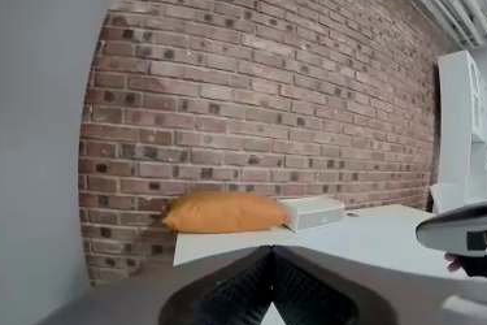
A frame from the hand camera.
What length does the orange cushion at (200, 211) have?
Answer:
349 mm
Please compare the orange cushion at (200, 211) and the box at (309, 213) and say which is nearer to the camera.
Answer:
the orange cushion
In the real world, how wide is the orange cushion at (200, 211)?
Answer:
118 mm
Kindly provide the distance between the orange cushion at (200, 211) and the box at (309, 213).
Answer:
363 mm
